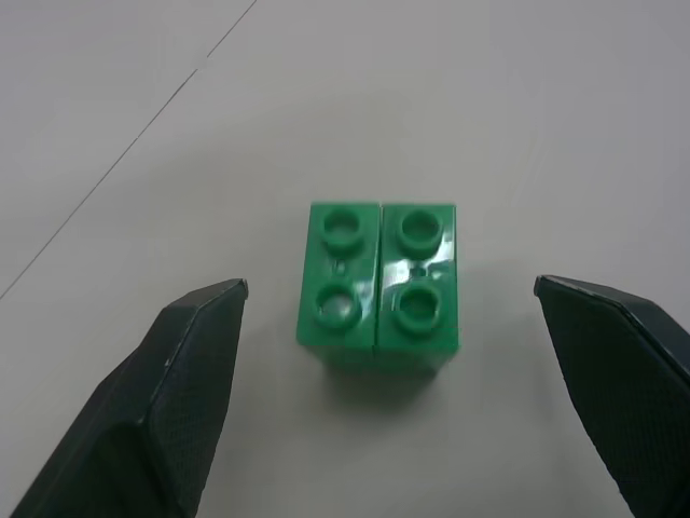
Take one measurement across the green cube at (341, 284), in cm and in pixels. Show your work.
True span ≈ 1.7 cm
Edge pixels: (303, 283), (376, 286)
Span in the image = √((376 - 303)² + (286 - 283)²) = 73 px
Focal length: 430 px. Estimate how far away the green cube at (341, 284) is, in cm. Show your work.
Depth = focal length × true span / span in the image = 430 × 1.7 / 73 = 10.0 cm
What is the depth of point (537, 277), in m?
0.102
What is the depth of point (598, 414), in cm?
7.5
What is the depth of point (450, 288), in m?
0.095
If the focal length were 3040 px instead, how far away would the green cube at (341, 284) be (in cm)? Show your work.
Depth = focal length × true span / span in the image = 3040 × 1.7 / 73 = 70.8 cm
